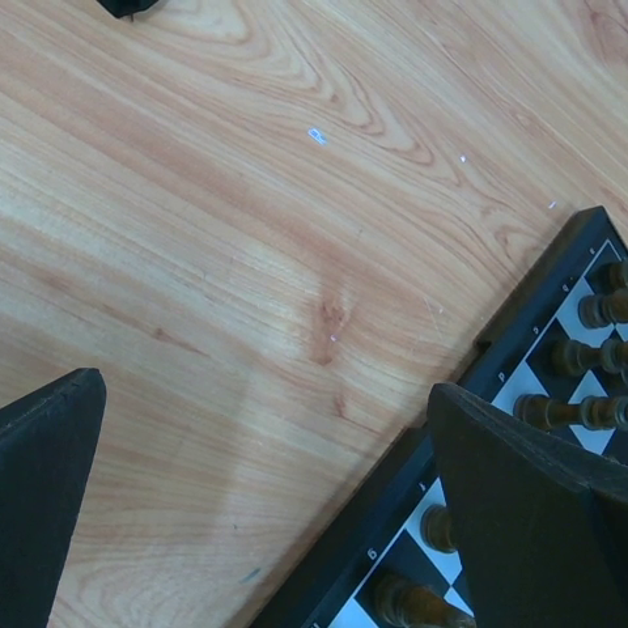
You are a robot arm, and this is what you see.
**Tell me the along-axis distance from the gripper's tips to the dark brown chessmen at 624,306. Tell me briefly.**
Approximately 8.9 cm.

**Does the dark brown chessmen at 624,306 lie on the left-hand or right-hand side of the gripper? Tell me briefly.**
Confirmed: right.

